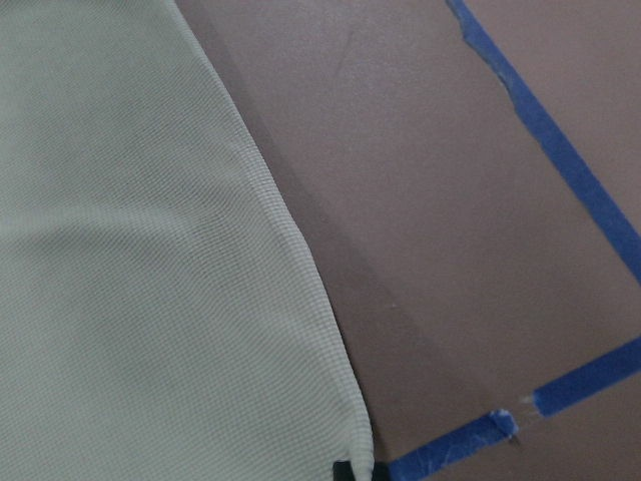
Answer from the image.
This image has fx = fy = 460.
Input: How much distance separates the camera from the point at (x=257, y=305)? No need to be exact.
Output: 19 centimeters
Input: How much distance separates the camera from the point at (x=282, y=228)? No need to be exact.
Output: 20 centimeters
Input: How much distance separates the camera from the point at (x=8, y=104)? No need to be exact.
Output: 26 centimeters
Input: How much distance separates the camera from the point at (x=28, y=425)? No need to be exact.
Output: 21 centimeters
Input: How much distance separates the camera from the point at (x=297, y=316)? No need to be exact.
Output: 19 centimeters
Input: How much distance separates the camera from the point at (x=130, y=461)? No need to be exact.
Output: 19 centimeters
